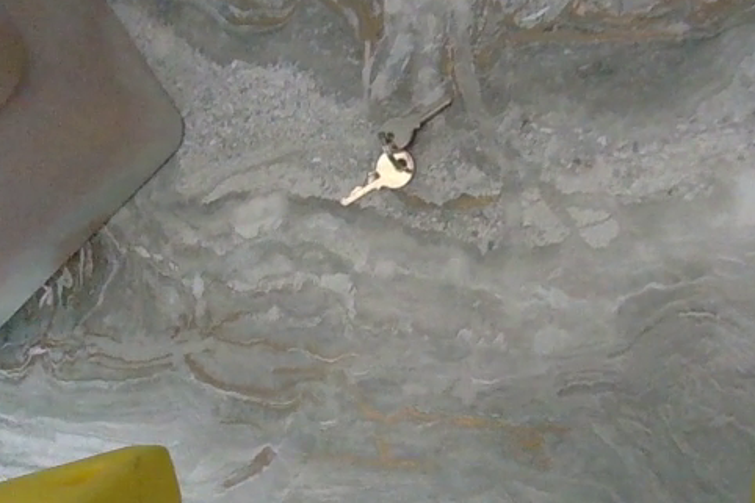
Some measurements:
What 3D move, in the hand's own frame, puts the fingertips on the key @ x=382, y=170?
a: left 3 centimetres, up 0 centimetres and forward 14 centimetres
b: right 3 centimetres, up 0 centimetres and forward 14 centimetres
a
